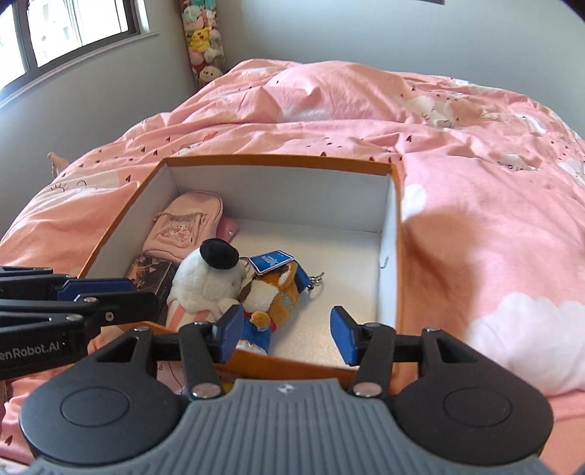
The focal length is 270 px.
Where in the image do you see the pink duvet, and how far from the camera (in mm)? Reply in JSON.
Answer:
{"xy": [475, 182], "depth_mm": 269}

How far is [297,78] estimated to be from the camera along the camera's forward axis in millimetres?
589

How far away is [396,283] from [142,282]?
254 mm

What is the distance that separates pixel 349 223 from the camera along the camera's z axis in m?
0.350

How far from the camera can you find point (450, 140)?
42.0cm

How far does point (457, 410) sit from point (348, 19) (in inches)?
79.46

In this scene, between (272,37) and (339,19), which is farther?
(272,37)

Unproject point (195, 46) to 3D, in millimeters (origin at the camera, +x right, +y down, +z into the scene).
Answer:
(-665, -1452, 1512)

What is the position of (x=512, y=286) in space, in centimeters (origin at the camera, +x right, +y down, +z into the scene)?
(18.6, 3.2, 16.9)

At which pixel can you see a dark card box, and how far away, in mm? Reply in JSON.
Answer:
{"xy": [151, 274], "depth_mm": 277}

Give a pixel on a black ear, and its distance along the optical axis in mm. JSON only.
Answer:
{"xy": [220, 254], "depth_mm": 238}

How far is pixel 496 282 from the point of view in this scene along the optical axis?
0.183 meters

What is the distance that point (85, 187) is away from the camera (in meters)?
0.407

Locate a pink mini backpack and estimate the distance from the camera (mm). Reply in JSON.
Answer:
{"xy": [182, 223], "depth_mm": 322}

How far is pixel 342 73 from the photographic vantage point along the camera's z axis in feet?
1.816

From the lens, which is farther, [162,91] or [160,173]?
[162,91]

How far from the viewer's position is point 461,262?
0.741ft

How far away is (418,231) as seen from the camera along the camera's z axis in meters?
0.289

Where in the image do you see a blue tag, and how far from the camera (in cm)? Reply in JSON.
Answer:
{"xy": [270, 262], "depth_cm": 26.4}

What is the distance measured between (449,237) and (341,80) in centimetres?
47.6

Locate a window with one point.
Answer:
[65, 33]

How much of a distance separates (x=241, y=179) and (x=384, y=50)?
176.5 centimetres
